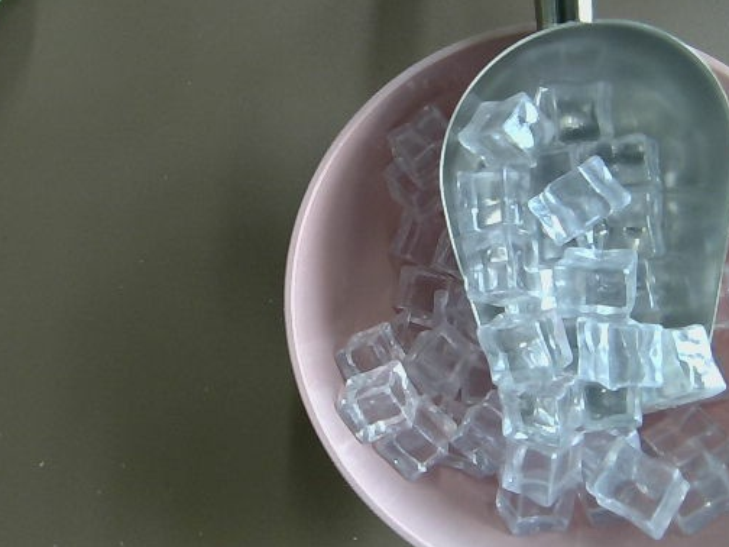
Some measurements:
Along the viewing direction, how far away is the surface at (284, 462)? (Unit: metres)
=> Roughly 0.322 m.
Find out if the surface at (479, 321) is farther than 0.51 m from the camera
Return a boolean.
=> False
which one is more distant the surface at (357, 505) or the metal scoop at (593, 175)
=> The surface at (357, 505).
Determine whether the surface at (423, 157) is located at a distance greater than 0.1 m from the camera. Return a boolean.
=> True
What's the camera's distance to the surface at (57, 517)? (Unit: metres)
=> Roughly 0.319 m.
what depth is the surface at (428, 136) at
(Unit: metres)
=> Roughly 0.272 m.
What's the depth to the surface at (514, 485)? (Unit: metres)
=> Roughly 0.250 m.
